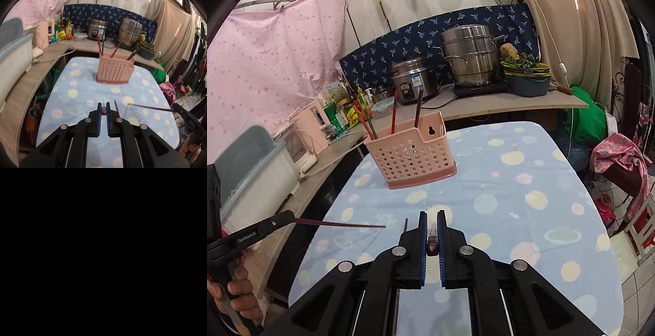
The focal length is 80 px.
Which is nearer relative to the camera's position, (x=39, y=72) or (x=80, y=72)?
(x=39, y=72)

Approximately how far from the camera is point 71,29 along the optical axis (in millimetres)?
790

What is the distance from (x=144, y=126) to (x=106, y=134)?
225 mm

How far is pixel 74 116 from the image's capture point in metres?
0.260

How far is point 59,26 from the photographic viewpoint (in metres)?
0.706

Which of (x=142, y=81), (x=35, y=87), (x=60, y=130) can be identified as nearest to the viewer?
(x=60, y=130)

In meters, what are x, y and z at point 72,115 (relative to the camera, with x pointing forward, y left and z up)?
(0.262, 0.116, -0.116)

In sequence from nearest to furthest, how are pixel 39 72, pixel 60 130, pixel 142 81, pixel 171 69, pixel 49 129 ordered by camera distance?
pixel 60 130 → pixel 49 129 → pixel 39 72 → pixel 142 81 → pixel 171 69

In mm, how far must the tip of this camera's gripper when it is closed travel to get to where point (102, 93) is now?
233

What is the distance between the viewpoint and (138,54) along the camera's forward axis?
847 mm

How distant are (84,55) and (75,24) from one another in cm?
71.8

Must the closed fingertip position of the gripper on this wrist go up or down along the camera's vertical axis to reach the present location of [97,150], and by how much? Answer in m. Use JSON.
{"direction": "down", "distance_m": 0.180}

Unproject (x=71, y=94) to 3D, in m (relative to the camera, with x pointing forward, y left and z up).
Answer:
(0.325, 0.139, -0.048)

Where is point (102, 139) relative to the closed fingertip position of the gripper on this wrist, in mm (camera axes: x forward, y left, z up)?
(90, 3, -155)

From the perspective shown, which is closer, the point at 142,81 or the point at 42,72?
the point at 42,72

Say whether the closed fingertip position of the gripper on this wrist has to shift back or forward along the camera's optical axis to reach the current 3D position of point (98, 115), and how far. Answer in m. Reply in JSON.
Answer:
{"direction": "back", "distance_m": 0.043}

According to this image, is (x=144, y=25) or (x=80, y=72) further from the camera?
(x=144, y=25)

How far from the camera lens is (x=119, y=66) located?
0.349m

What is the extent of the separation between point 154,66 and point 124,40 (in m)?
0.440

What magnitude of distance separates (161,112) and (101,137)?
0.342 m

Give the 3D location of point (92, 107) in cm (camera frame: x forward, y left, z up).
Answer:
(30.4, 4.4, -9.6)

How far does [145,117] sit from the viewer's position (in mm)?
307

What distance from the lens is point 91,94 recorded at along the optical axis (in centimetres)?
34.7

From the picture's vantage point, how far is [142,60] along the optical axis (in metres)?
0.721

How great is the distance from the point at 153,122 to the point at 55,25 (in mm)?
1009

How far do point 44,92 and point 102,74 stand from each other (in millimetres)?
458

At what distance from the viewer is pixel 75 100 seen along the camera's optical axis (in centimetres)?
31.0
